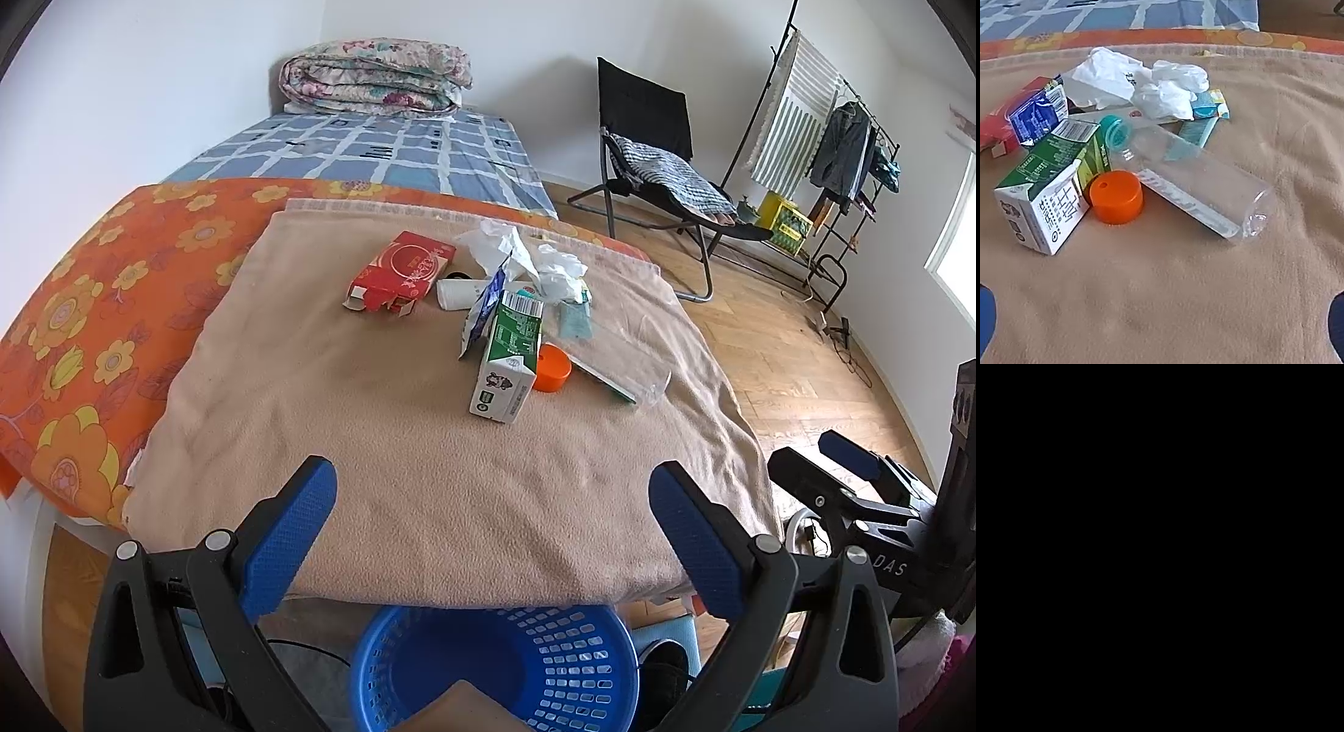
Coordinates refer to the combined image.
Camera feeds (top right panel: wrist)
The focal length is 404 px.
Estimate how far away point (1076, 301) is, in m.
0.298
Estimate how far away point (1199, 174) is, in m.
0.387
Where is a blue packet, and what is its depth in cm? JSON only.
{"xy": [1039, 114], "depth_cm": 34.9}
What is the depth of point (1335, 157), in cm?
38.1
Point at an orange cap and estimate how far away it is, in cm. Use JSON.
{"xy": [1116, 196], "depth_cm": 34.7}
